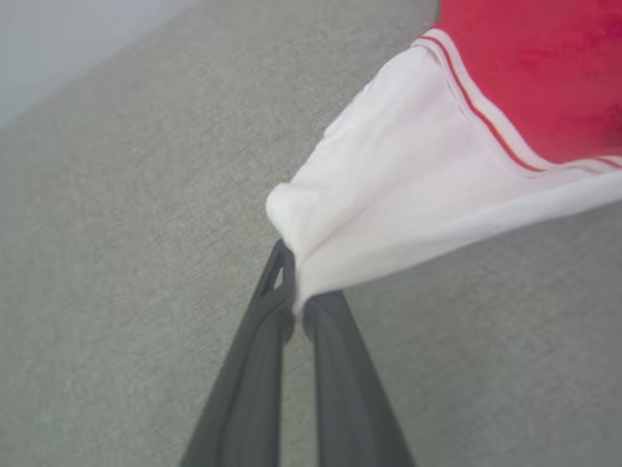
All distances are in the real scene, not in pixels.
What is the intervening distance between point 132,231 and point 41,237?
0.077 meters

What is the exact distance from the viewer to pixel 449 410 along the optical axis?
0.460ft

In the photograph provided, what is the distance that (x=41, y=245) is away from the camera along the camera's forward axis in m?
0.210

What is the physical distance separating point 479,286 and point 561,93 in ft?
0.343

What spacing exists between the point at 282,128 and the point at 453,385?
166 mm

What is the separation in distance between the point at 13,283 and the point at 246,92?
205mm

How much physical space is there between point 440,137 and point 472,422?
0.131 meters

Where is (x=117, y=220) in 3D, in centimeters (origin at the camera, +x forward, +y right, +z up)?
(20.1, -12.5, 0.8)

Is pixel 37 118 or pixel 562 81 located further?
pixel 37 118

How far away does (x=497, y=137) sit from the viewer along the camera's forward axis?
150 millimetres

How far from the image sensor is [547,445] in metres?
0.133

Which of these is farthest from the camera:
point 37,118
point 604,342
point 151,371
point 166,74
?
point 37,118

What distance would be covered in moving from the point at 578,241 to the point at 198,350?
7.71 inches

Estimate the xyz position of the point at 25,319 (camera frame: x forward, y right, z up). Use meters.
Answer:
(0.195, -0.182, -0.055)

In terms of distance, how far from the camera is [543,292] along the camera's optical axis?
145mm

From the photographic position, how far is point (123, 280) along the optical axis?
187 millimetres

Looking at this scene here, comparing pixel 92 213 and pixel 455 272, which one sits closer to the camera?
pixel 455 272

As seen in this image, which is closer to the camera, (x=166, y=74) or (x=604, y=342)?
(x=604, y=342)

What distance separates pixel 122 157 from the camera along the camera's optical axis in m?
0.219

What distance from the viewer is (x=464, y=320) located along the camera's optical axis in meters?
0.148

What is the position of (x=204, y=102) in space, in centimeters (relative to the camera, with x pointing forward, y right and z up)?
(21.9, -7.6, 9.3)

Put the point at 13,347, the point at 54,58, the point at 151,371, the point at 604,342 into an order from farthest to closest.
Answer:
the point at 54,58, the point at 13,347, the point at 151,371, the point at 604,342

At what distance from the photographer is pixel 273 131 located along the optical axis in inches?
7.73
